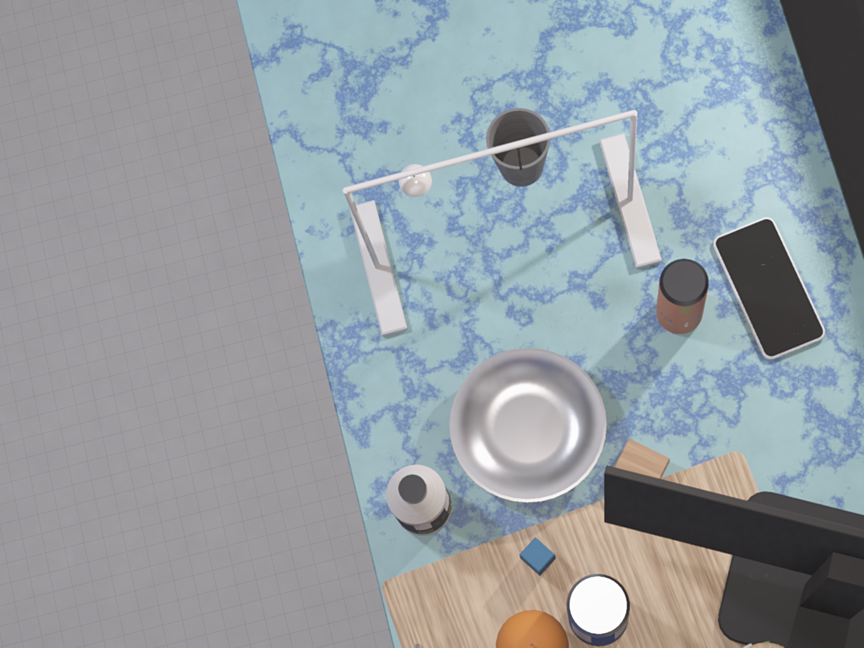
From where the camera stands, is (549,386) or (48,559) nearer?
(549,386)

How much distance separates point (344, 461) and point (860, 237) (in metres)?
0.863

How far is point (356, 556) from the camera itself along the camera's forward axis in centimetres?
297.1

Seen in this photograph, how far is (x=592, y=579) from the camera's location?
2007 millimetres

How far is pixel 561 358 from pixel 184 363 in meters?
1.059

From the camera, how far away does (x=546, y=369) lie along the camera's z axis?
2.175 metres

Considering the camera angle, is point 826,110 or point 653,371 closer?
point 653,371

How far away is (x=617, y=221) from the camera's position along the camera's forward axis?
2.227 metres

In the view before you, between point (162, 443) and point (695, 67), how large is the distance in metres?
1.178

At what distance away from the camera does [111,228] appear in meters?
3.137

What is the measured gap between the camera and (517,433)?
7.126 feet

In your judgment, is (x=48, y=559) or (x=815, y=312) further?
(x=48, y=559)

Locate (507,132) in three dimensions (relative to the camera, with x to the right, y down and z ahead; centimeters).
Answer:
(8.1, -20.7, 207.8)

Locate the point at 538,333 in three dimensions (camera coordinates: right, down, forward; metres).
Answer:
(0.121, 0.010, 2.203)

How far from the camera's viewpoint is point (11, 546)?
3.022m

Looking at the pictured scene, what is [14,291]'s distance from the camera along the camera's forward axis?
3.125 m

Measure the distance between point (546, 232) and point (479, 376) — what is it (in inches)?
7.61

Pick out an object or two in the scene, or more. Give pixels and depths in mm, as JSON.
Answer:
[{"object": "ball", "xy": [415, 183], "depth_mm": 1963}, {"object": "phone", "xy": [769, 289], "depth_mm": 2183}]
